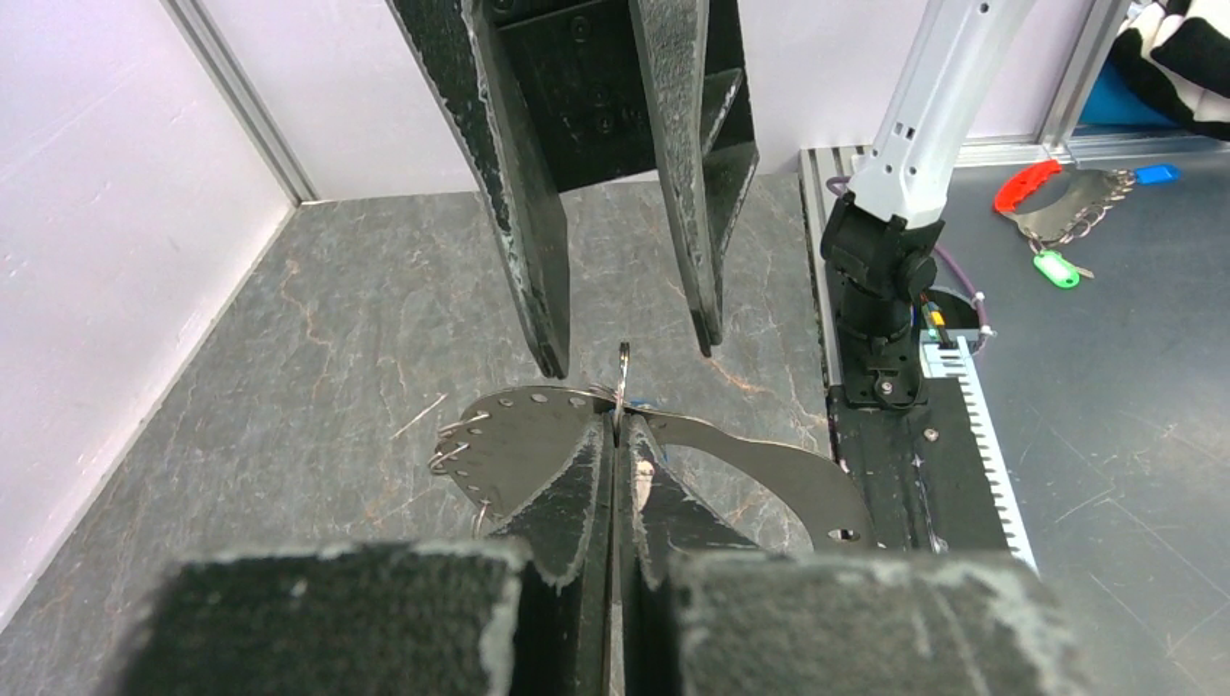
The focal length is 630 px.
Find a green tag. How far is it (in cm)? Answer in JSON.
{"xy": [1052, 264], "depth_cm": 62.2}
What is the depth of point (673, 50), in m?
0.13
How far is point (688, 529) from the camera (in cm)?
8.3
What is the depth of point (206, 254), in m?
0.78
